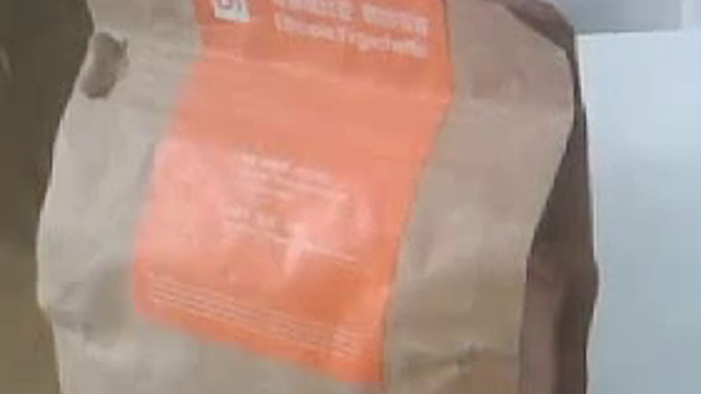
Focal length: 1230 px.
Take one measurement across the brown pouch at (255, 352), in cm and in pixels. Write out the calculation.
Physical size ≈ 13.5 cm
Endpoints: (57, 335), (583, 381)
Size in pixels = sqrt((583 - 57)^2 + (381 - 335)^2) = 528 px
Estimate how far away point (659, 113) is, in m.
0.631
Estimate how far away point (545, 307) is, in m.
0.255
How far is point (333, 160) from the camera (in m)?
0.265
